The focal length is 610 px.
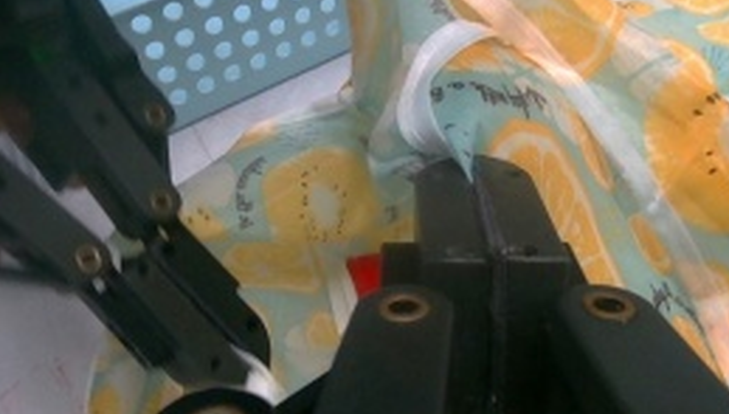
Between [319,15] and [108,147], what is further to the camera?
[319,15]

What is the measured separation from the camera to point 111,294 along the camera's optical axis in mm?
141

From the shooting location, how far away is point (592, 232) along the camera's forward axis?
0.145 m

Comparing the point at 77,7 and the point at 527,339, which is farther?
the point at 77,7

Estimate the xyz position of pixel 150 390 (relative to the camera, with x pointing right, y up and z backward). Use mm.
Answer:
(-73, -63, -220)

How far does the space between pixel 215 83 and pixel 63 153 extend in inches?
6.96

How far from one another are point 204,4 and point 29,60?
0.518ft

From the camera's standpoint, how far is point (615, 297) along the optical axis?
7.2 cm

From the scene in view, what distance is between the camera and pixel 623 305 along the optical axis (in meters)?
0.071

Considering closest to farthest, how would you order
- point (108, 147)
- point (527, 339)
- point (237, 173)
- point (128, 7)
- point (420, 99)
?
point (527, 339)
point (420, 99)
point (108, 147)
point (237, 173)
point (128, 7)

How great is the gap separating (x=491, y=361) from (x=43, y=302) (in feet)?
0.835

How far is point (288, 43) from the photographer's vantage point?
32.9 cm

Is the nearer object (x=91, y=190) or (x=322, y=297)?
(x=91, y=190)

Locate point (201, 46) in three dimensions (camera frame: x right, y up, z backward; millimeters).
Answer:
(-79, 79, -302)

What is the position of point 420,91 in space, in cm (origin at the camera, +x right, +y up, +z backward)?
(1.1, 2.3, -12.1)

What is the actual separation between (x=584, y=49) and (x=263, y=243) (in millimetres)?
128

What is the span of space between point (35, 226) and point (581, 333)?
11.1 cm

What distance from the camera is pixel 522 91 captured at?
0.457 feet

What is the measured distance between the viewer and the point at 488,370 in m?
0.081

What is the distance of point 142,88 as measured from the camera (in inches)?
6.05

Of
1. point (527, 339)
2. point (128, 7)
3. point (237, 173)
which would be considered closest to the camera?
point (527, 339)

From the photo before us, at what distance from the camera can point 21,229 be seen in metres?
0.128

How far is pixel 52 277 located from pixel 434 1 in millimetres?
107
